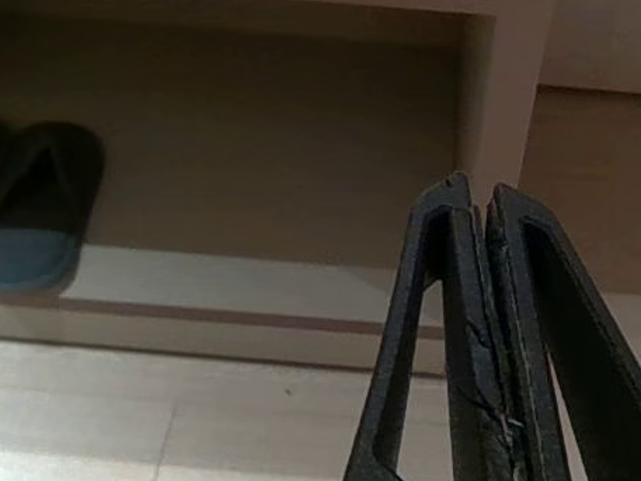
Question: What's the difference between how far pixel column 16, row 69 is and how far pixel column 226, row 268 is from the camera, in cm? Answer in a sentence.
Answer: Pixel column 16, row 69 is more remote from the camera than pixel column 226, row 268 by 23.2 centimeters.

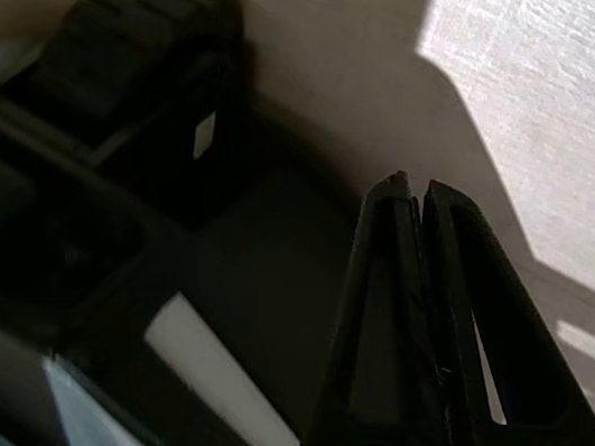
Question: What's the difference between how far pixel column 439, row 167 is and how far pixel column 136, row 282 is from the camera, in cm? Answer in a sentence.
Answer: Pixel column 439, row 167 is more remote from the camera than pixel column 136, row 282 by 13.9 centimeters.

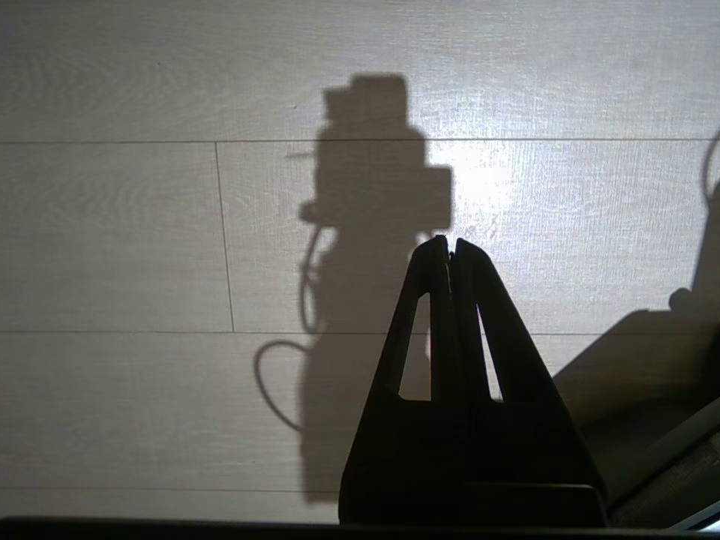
Question: What's the difference between how far pixel column 126, row 145 is and how far pixel column 700, row 125 is from the camera, in cm? Answer in a sentence.
Answer: Pixel column 126, row 145 is more remote from the camera than pixel column 700, row 125 by 7.0 centimeters.

